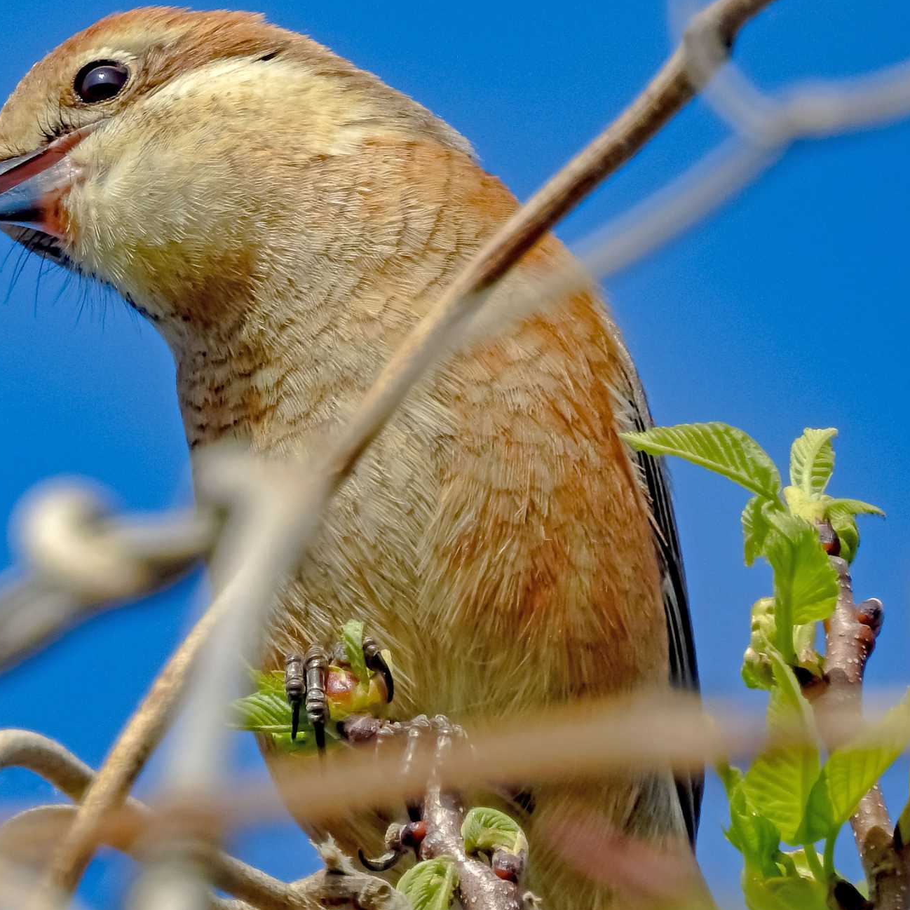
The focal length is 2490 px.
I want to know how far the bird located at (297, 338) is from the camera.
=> 23.0 cm.
